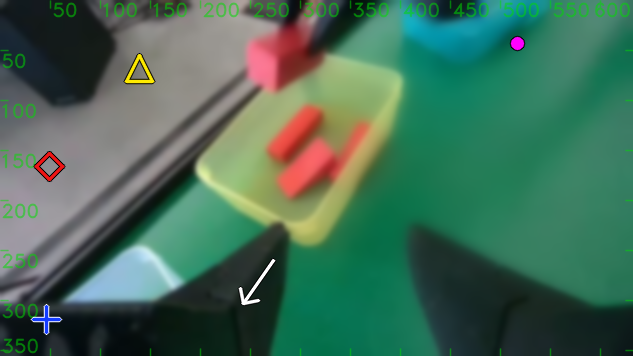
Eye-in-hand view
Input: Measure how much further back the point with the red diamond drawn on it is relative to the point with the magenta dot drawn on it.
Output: 1293mm
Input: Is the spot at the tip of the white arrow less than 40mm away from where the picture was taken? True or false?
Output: false
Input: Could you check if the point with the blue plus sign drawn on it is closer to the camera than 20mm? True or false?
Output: false
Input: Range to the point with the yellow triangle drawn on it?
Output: 2049mm
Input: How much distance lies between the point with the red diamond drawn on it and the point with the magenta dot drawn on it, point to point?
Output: 2127mm
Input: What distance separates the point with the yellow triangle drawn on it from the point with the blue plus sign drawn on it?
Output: 2424mm
